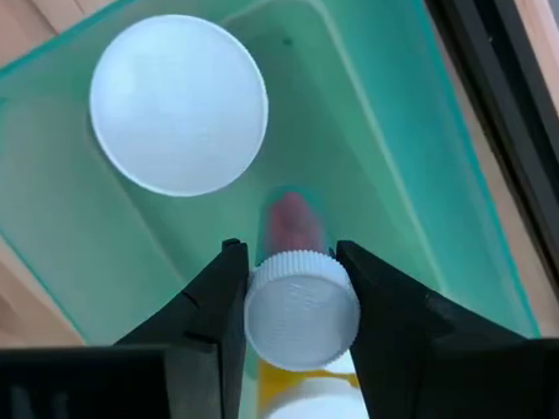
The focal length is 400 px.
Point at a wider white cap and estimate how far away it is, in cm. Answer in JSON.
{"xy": [299, 302], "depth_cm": 8.6}
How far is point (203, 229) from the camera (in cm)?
18.2
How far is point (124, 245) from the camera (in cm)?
18.3
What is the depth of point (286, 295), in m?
0.086
